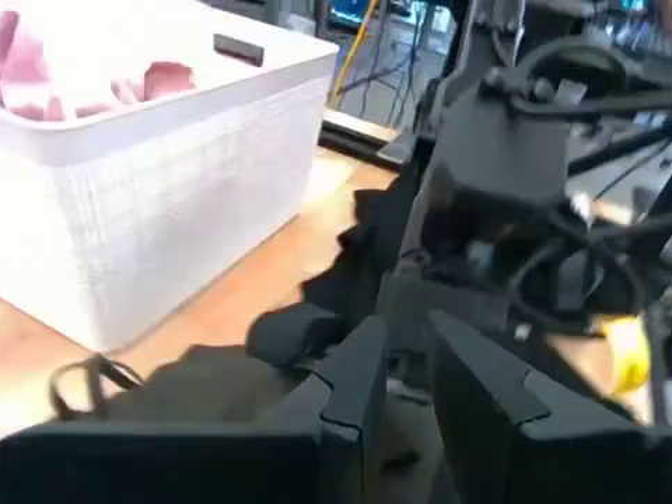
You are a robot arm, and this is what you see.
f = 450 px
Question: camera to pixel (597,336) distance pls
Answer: 20.0 inches

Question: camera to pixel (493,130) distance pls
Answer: 8.3 inches

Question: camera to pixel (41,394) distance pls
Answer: 14.5 inches

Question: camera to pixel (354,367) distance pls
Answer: 3.0 inches

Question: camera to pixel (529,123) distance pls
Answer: 8.3 inches

